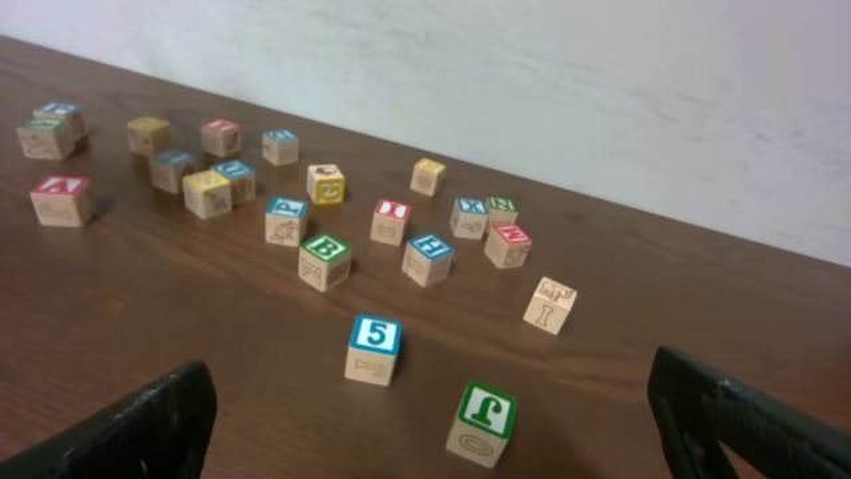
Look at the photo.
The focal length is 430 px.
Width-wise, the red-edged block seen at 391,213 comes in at 3 centimetres.
